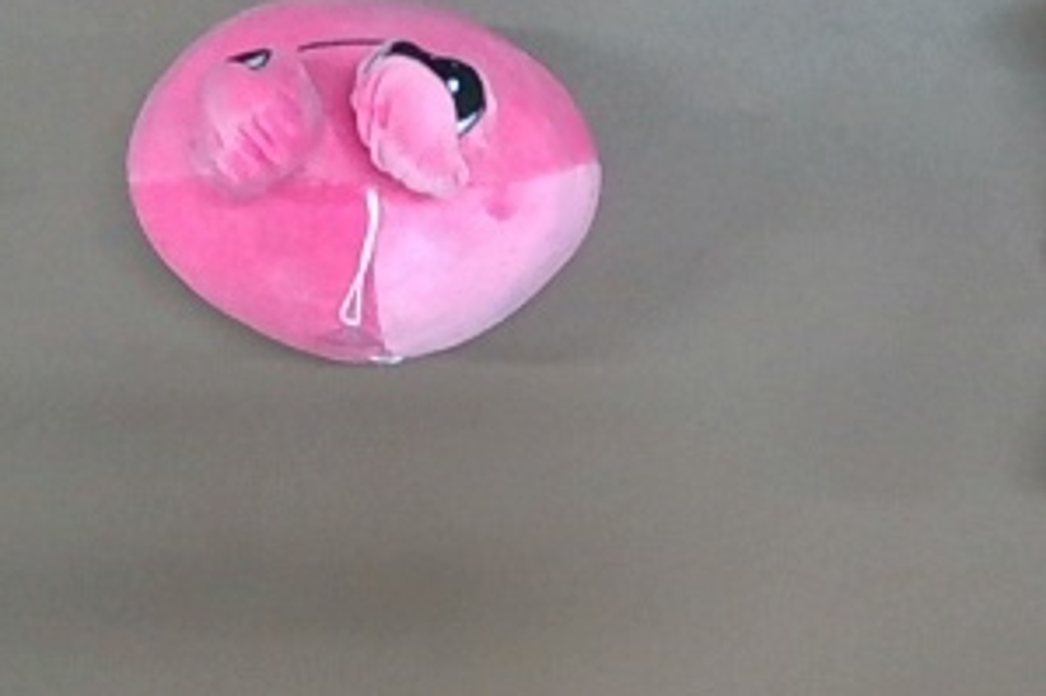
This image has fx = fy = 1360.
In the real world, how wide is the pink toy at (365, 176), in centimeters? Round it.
roughly 17cm
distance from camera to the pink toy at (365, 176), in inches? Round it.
Roughly 19in.
